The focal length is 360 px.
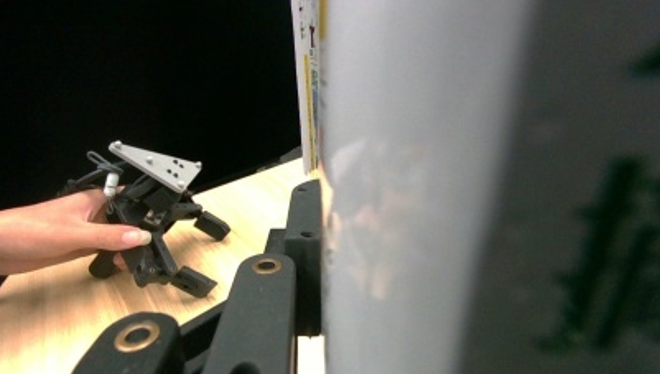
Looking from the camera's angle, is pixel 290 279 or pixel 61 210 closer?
pixel 290 279

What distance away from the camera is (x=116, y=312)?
349 millimetres

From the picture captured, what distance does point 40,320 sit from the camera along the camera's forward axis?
343 millimetres

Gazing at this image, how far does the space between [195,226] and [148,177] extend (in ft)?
0.357

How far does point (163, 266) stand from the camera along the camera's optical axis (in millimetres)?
329

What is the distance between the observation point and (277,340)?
63 millimetres

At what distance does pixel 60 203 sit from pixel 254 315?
1.152ft

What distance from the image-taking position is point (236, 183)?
57.3 centimetres

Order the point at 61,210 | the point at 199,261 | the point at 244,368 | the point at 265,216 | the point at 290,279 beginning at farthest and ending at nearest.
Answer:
the point at 265,216 → the point at 199,261 → the point at 61,210 → the point at 290,279 → the point at 244,368

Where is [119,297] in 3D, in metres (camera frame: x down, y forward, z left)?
(0.115, 0.366, 0.219)

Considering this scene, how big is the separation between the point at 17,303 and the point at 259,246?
0.835 ft

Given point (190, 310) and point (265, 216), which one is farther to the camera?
point (265, 216)

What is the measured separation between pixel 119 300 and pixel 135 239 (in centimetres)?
9.6

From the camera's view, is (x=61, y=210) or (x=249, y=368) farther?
(x=61, y=210)

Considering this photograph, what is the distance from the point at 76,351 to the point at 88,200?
0.136 meters

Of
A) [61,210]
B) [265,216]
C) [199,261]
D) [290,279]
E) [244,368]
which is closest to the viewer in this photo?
[244,368]

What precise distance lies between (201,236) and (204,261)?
2.02 inches

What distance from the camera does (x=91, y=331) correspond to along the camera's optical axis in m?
0.329

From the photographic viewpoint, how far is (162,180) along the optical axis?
0.320 m

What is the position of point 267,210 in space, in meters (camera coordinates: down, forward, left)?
(0.032, 0.500, 0.088)

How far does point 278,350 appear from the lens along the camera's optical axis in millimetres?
61

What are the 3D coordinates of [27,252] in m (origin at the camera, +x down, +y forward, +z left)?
(0.057, 0.303, 0.262)

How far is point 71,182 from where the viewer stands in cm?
33.8
